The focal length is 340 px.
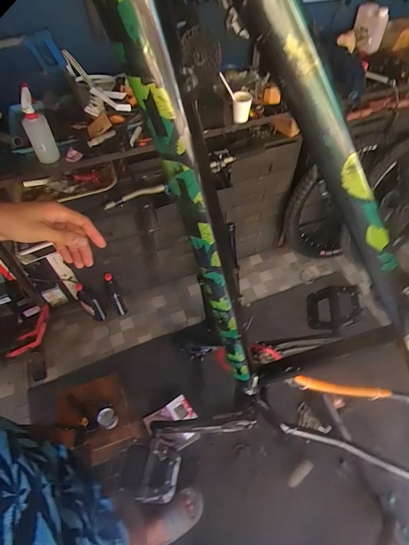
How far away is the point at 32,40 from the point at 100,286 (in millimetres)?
1051

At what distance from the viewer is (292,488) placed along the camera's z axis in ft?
4.53

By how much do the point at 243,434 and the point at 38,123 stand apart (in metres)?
1.41

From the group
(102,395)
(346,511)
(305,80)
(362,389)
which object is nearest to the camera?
(305,80)

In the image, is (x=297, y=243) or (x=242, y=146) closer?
(x=242, y=146)

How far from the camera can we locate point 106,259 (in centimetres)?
166.7

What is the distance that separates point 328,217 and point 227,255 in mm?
733

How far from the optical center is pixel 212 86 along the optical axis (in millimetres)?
1352

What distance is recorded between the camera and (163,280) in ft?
6.10

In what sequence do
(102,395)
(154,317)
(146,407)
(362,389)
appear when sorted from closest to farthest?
(362,389) → (102,395) → (146,407) → (154,317)

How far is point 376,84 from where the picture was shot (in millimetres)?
1422

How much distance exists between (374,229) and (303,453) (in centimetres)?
138.4

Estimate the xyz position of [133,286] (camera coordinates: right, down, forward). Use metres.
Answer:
(-0.380, 0.073, 1.821)

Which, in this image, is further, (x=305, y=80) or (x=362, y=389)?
(x=362, y=389)

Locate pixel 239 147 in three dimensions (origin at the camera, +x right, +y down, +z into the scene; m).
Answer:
(0.139, -0.501, 1.371)

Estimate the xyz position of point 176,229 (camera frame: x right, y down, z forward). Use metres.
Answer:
(-0.134, -0.206, 1.620)

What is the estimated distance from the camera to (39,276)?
158.0cm

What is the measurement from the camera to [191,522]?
1.26m

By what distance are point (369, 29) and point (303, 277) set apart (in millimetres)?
1200

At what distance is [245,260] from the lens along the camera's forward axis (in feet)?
6.96

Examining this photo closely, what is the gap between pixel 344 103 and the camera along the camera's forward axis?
1.41 m

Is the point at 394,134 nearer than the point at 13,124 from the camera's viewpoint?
No

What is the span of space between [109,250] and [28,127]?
674 mm
